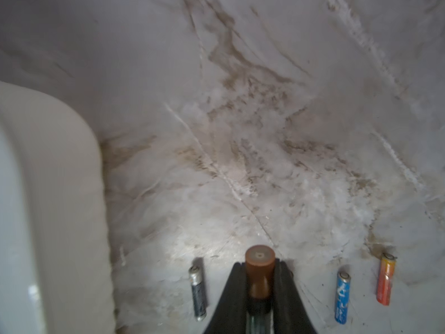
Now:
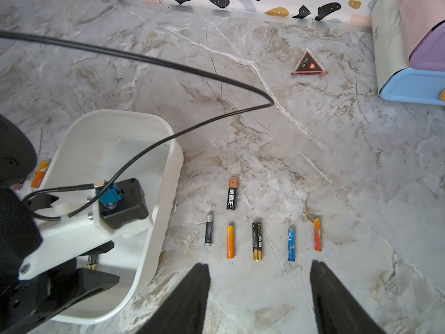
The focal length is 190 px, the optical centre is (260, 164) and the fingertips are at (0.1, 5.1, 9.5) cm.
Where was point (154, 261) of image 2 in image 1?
out of view
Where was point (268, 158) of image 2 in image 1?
[304, 145]
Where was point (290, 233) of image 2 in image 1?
[342, 285]
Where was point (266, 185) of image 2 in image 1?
[300, 203]
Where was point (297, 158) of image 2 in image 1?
[366, 144]
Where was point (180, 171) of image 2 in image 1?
[105, 192]
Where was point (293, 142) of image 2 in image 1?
[360, 105]
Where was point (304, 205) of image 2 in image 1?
[367, 233]
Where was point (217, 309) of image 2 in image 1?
out of view
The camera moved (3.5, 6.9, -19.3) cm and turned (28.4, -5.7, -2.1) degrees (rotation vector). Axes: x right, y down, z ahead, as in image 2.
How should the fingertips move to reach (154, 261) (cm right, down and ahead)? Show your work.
Match in image 1: out of view, so can't triangulate
Estimated depth ≈ 25.1 cm
Right of the camera ≈ -14.0 cm
Down from the camera ≈ 12.0 cm
Offset = (right, down, depth) - fingertips = (-14.0, 12.0, 25.1) - (0.1, 5.1, 9.5) = (-14.1, 6.9, 15.6) cm
Is that point where the fingertips would close? no
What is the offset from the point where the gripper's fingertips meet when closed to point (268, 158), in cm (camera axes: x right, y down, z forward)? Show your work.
Match in image 1: (304, 145)
Lens distortion: small
Without the rotation = (304, 145) rotated by (-28.4, 5.7, 2.1) degrees = (328, 247)
Disparity in y = 247 - 158 = 89 px
Pixels from centre = 247 - 164 = 83 px
Depth = (focal length · move down - pixels from centre · move ahead) / disparity = (190 · 6.9 - 83 · (-19.3)) / 89 = (1311 - (-1601.9)) / 89 = 2912.9 / 89 = 32.7 cm
Right of the camera = (x - centre x) · depth / focal length = (268 - 260) · 32.7 / 190 = 1.4 cm
Down from the camera = (y - centre y) · depth / focal length = (158 - 164) · 32.7 / 190 = -1.0 cm
Offset = (right, down, depth) - fingertips = (1.4, -1.0, 32.7) - (0.1, 5.1, 9.5) = (1.3, -6.1, 23.2) cm
Is that point where the fingertips would close? no
